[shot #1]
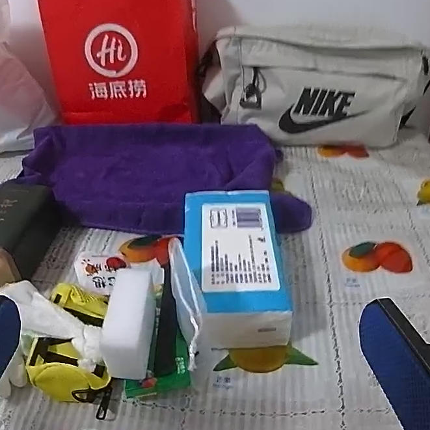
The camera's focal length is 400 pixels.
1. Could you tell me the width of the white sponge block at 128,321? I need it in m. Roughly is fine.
0.04 m
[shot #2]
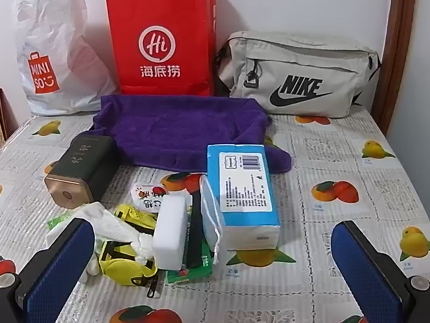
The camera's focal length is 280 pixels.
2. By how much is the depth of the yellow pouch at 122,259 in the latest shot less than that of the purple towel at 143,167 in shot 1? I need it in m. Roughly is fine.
0.29 m
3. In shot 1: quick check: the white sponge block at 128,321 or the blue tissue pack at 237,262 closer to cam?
the white sponge block
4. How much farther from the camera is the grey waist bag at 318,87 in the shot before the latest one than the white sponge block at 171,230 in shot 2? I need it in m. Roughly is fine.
0.27 m
